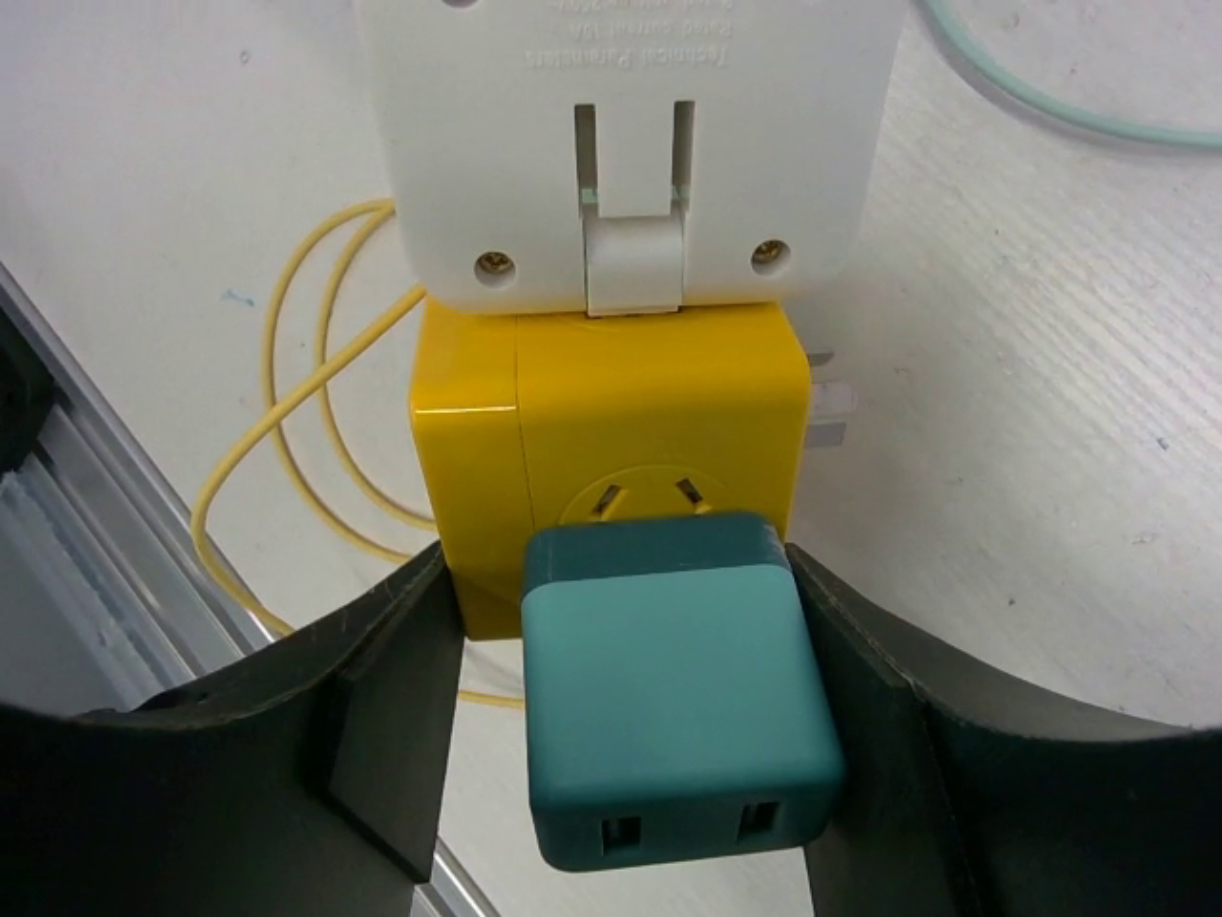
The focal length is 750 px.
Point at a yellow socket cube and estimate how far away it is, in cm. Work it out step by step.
Pixel: (608, 461)
Endpoints: (422, 470), (796, 472)
Size in pixels = sqrt((796 - 422)^2 + (472 - 470)^2) = 374 px
True size ≈ 5.7 cm
Distance from the camera = focal length * true size / size in pixels = 750 * 5.7 / 374 = 11.4 cm
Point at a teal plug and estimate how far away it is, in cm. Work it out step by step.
Pixel: (678, 709)
Endpoints: (663, 517), (694, 858)
Size in pixels = sqrt((694 - 663)^2 + (858 - 517)^2) = 342 px
True size ≈ 4.8 cm
Distance from the camera = focal length * true size / size in pixels = 750 * 4.8 / 342 = 10.5 cm
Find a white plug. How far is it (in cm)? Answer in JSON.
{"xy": [631, 134], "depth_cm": 9.2}
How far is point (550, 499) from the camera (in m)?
0.12
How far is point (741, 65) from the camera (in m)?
0.09
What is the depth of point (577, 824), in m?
0.09
